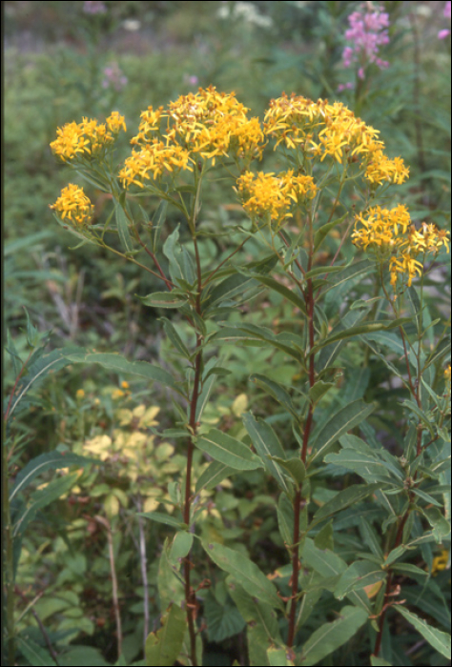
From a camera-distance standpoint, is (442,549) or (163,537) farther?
(163,537)

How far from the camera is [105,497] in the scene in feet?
6.71

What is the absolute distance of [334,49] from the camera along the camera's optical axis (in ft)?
10.3

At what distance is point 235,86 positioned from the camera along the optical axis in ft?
21.6

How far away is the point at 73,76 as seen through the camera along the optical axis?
5.02m

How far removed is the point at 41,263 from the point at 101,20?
2238 millimetres

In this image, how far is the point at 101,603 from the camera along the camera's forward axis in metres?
1.96

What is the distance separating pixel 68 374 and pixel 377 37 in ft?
7.26

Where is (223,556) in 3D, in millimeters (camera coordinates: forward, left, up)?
(1338, 6, -539)

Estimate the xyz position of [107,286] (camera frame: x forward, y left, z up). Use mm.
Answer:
(3975, 850, 338)

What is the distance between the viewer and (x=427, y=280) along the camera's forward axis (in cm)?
189

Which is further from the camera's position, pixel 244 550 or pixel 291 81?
pixel 291 81

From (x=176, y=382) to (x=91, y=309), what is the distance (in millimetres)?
2625

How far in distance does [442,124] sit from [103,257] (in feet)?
8.49

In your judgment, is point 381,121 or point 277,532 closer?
point 277,532

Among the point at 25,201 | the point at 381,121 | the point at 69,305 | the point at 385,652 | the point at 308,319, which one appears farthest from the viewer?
the point at 25,201

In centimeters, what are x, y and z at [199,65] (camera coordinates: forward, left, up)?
(578, 27, 280)

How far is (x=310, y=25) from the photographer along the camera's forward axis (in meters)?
8.42

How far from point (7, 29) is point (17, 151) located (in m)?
5.63

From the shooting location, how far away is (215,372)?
1241 millimetres

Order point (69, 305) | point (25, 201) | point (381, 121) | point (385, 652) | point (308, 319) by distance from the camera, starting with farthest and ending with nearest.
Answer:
point (25, 201)
point (69, 305)
point (381, 121)
point (385, 652)
point (308, 319)

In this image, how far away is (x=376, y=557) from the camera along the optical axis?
1.31 m

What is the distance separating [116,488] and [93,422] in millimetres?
277
